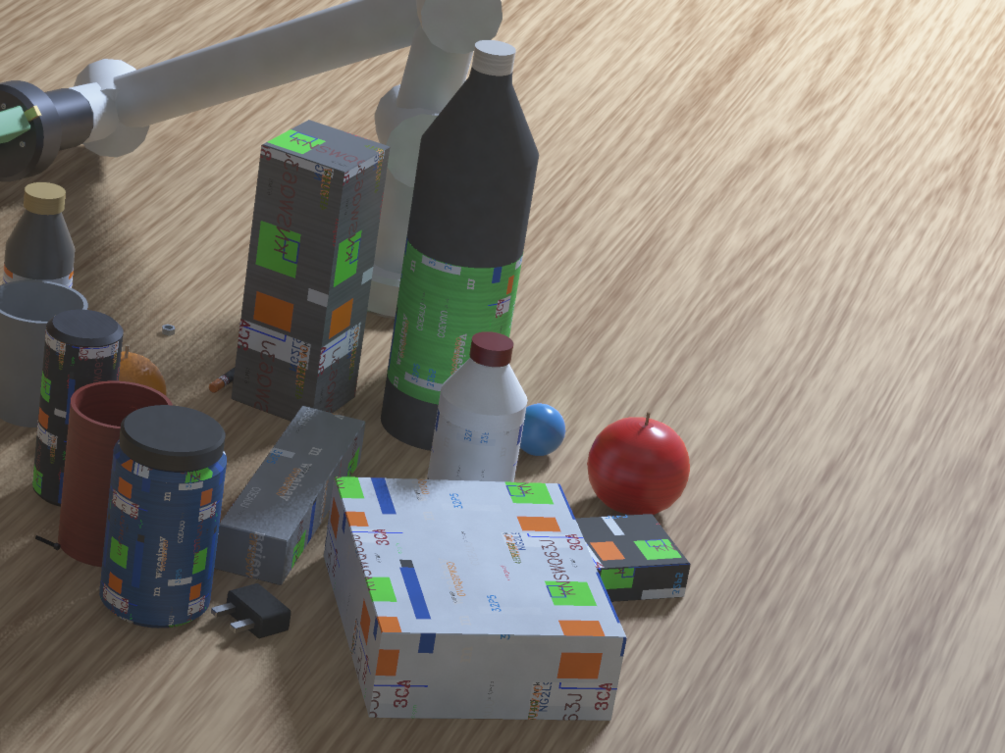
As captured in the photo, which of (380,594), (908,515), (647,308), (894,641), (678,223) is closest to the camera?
(380,594)

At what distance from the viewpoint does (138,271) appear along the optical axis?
2.47 metres

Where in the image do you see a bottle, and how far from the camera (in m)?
[460, 240], 2.182 m

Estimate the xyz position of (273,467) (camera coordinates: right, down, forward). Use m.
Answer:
(-0.163, 0.065, 2.125)

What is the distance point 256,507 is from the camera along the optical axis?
2.07 m

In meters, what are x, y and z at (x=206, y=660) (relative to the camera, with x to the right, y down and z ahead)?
(-0.193, 0.186, 1.953)

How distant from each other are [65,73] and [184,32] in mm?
181

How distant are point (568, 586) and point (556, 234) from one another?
734 mm

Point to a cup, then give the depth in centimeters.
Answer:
(27, 343), 216.0 centimeters

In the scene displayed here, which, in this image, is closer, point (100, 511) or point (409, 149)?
point (100, 511)

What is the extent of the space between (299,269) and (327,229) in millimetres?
42

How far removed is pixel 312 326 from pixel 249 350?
0.06 meters

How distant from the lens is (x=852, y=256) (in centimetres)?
271.6

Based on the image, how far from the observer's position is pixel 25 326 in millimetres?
2152

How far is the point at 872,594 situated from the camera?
2161mm

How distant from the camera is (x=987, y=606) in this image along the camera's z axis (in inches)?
85.45

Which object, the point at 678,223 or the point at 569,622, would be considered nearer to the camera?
the point at 569,622

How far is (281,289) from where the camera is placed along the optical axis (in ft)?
7.32

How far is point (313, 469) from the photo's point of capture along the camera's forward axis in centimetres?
213.1
